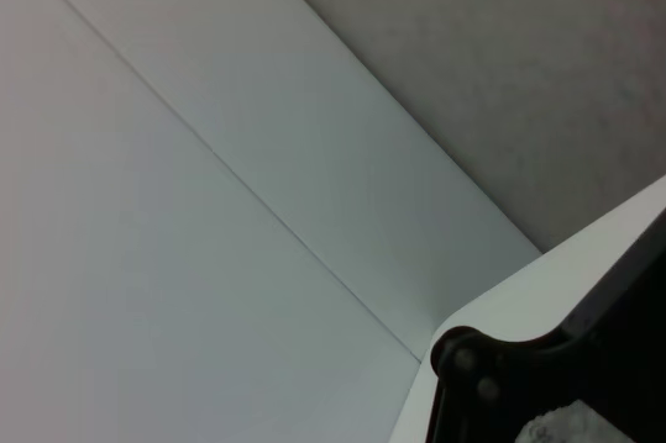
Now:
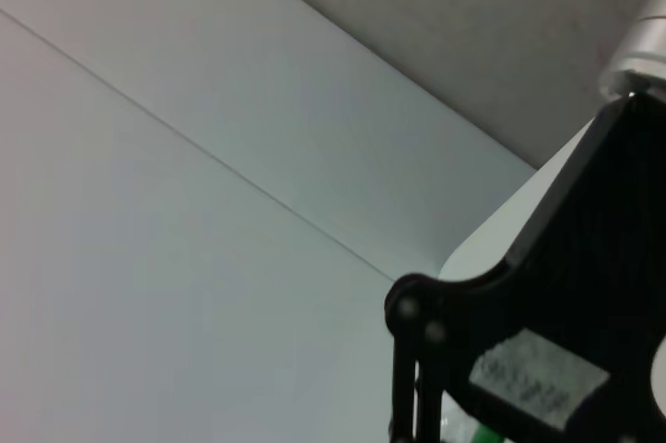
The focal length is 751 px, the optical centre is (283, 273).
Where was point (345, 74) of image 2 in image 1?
[374, 126]
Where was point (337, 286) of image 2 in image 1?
[335, 328]
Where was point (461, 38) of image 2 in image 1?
[491, 113]
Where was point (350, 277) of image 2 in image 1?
[348, 321]
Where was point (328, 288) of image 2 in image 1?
[326, 328]
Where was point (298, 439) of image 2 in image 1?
out of view
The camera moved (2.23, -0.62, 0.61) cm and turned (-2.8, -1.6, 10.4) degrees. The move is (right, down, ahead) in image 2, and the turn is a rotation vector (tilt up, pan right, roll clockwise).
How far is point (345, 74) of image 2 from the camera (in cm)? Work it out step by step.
Same point in image 1: (374, 126)
Lens distortion: small
With the camera's turn undone = (374, 126) rotated by (2.8, 1.6, -10.4) degrees = (365, 71)
Parallax in x = 365 − 345 = 20 px
Pixels from centre = 365 − 283 = 82 px
Depth = (focal length × move right − pixels from centre × move ahead) / parallax = (751 × 2.23 − 82 × 0.61) / 20 = (1674.73 − 50.02) / 20 = 1624.71 / 20 = 81.2 cm
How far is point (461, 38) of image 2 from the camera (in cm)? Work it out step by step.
Same point in image 1: (491, 113)
Lens distortion: small
With the camera's turn undone = (491, 113) rotated by (2.8, 1.6, -10.4) degrees = (480, 35)
Parallax in x = 480 − 461 = 19 px
Pixels from centre = 480 − 283 = 197 px
Depth = (focal length × move right − pixels from centre × move ahead) / parallax = (751 × 2.23 − 197 × 0.61) / 19 = (1674.73 − 120.17) / 19 = 1554.56 / 19 = 81.8 cm
